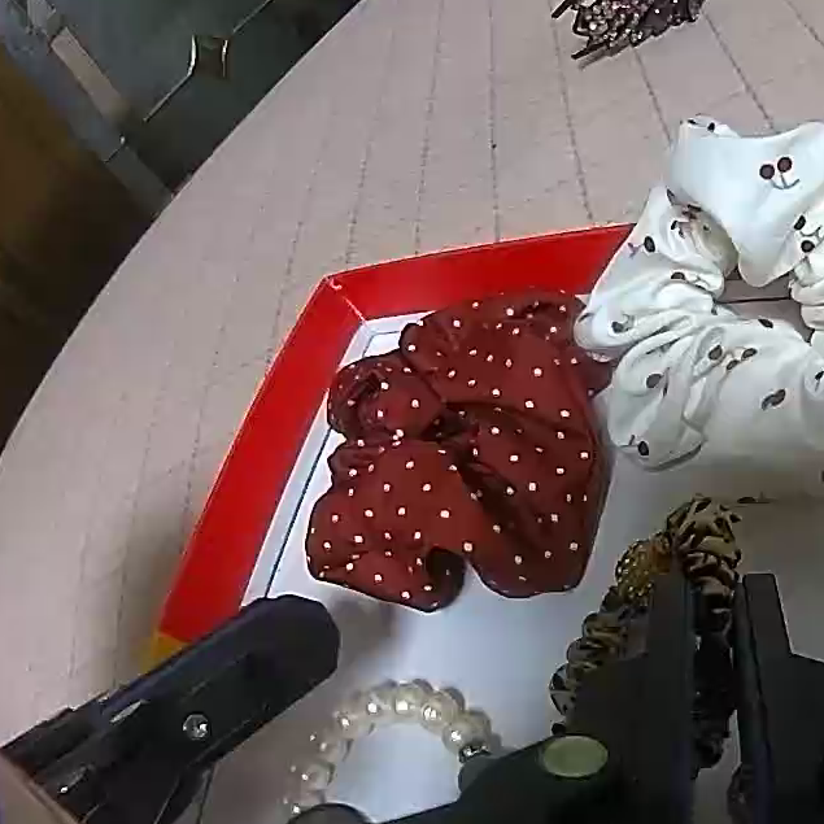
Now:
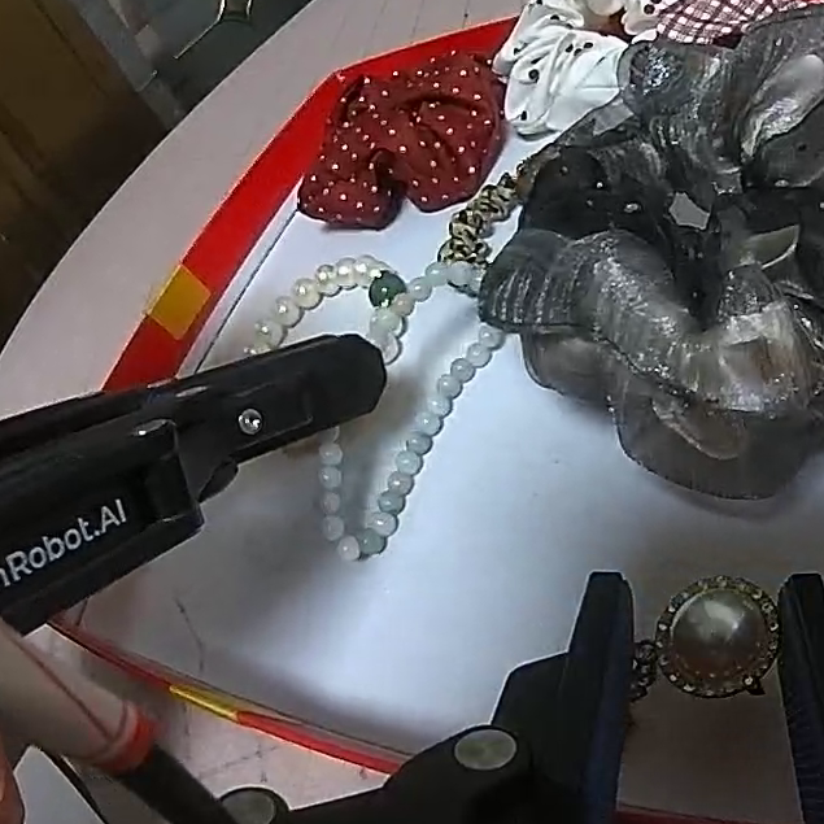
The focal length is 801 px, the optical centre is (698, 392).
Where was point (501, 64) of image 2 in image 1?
[593, 338]
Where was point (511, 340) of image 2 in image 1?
out of view
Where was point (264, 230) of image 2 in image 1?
[260, 539]
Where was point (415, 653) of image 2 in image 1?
out of view
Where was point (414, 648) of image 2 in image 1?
out of view
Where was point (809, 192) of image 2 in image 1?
out of view
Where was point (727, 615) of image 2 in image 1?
out of view
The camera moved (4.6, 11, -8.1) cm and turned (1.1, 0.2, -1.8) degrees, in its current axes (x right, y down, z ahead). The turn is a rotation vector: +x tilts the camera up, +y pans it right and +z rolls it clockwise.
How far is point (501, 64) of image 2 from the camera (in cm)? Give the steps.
In image 1: (593, 338)
Lens distortion: too large to triangulate
Depth by eye ≈ 26.4 cm
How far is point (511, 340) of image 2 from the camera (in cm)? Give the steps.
In image 1: out of view, so can't triangulate
Depth by eye ≈ 20.1 cm
